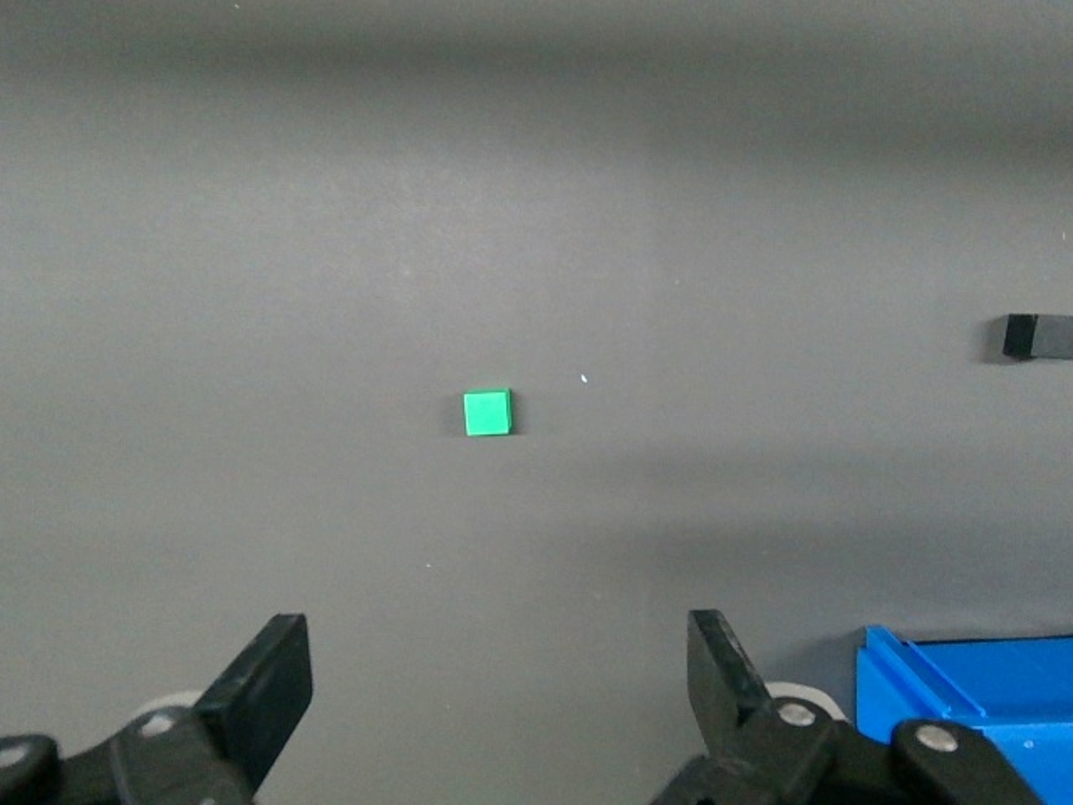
Is the green cube near [487, 411] too broad to fit between fingers with a 21 millimetres opening? (Y/N) Y
Does the black cube near [1036, 337] have to move left or right to be centred horizontally in the picture? left
Going from the black cube near [1036, 337] to the green cube near [487, 411], what are the camera-frame left/right, up/down and forward/back distances? Answer in mm. 461 millimetres to the left, 62 millimetres down, 18 millimetres forward
